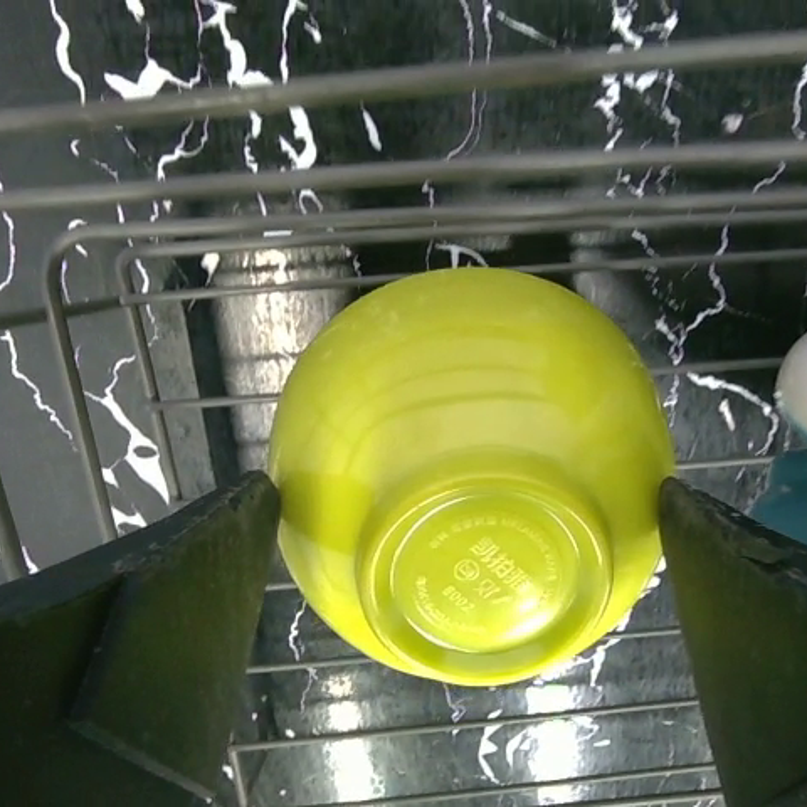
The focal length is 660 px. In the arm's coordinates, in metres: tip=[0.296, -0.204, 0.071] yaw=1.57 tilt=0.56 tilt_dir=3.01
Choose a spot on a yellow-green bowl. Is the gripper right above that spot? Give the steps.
Yellow-green bowl: at (473, 454)
Where the gripper would land: (473, 494)
Error right in the picture ≈ -0.001 m
Error up in the picture ≈ 0.019 m
Picture right, in the arm's axes = (cos(yaw), sin(yaw)) = (cos(1.57), sin(1.57)) = (0.001, 1.000)
Picture up, in the arm's axes = (-sin(yaw), cos(yaw)) = (-1.000, 0.001)
Move = error right * picture right + error up * picture up = -0.001 * (0.001, 1.000) + 0.019 * (-1.000, 0.001) = (-0.019, -0.001) m
New position = tip + move = (0.296, -0.204) + (-0.019, -0.001) = (0.277, -0.205) m
Distance to move = sqrt((-0.019)^2 + (-0.001)^2) = 0.019 m
Lined up (within 0.02 m)? 0.019 < 0.02, so yes
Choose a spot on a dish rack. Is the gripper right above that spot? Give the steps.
Dish rack: at (653, 760)
Where the gripper would land: (473, 494)
Error right in the picture ≈ 0.078 m
Error up in the picture ≈ -0.150 m
Picture right, in the arm's axes = (cos(yaw), sin(yaw)) = (cos(1.57), sin(1.57)) = (0.001, 1.000)
Picture up, in the arm's axes = (-sin(yaw), cos(yaw)) = (-1.000, 0.001)
Move = error right * picture right + error up * picture up = 0.078 * (0.001, 1.000) + (-0.150) * (-1.000, 0.001) = (0.150, 0.078) m
New position = tip + move = (0.296, -0.204) + (0.150, 0.078) = (0.446, -0.126) m
Distance to move = sqrt(0.150^2 + 0.078^2) = 0.169 m
Lined up (within 0.02 m)? 0.169 >= 0.02, so no
